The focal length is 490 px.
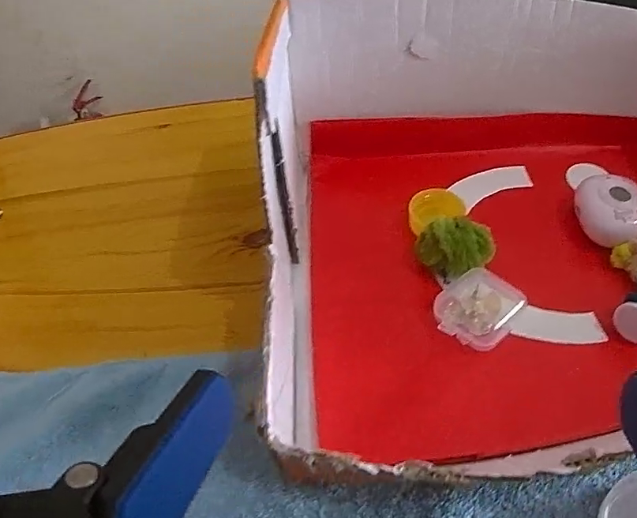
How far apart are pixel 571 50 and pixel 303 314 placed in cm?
22.3

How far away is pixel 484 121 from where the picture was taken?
283 mm

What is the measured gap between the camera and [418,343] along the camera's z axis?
0.679ft

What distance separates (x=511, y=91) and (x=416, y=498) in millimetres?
239

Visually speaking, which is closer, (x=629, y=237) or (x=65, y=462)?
(x=65, y=462)

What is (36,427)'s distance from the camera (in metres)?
0.194

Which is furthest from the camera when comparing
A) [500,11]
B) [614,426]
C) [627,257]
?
[500,11]

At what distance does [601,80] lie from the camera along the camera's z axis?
25.8cm

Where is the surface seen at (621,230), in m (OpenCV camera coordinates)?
(0.158, -0.014, 0.218)

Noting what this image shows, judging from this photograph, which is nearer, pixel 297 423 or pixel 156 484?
pixel 156 484

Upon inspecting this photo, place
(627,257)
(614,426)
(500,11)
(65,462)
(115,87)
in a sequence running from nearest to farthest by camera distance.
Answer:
(614,426) → (65,462) → (627,257) → (500,11) → (115,87)

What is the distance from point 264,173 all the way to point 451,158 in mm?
160

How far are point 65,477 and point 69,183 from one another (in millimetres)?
308

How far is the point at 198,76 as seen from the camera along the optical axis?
1222 millimetres

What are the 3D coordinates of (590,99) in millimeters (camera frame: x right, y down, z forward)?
(175, -106, 269)

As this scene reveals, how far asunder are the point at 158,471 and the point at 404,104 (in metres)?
0.251

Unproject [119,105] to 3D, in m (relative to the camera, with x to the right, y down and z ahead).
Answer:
(-0.588, -0.420, 1.260)

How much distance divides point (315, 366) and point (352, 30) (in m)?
0.178

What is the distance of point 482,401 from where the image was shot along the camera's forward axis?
183mm

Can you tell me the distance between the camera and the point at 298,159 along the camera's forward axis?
0.299 meters

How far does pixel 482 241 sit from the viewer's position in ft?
0.718

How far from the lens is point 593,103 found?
0.889 feet

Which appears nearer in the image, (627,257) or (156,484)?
(156,484)
